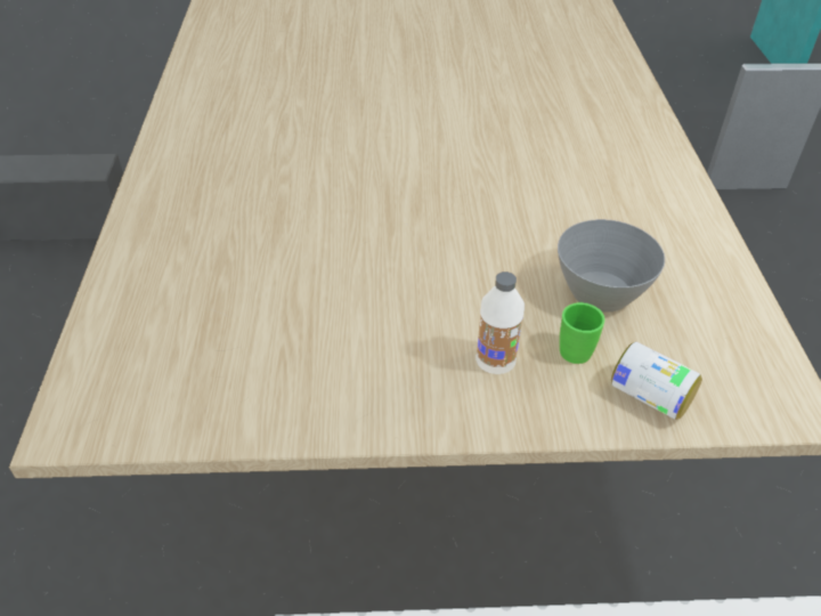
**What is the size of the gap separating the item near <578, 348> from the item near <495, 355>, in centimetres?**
6

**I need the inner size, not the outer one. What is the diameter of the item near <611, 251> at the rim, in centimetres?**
17

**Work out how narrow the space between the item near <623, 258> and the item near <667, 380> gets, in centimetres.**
9

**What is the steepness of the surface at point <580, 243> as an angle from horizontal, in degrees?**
68

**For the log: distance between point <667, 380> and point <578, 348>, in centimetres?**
14

